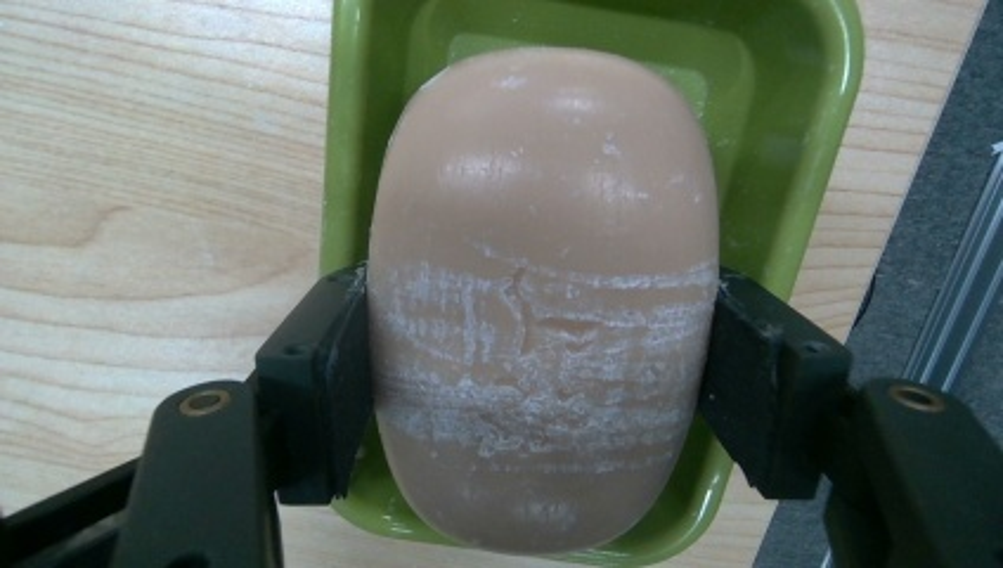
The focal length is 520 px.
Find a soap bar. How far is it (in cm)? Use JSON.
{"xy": [545, 235], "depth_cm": 6.8}
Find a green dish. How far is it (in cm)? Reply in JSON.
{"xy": [760, 60], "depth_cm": 10.6}
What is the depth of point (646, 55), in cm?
11.4
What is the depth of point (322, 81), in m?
0.123
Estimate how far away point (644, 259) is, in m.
0.070
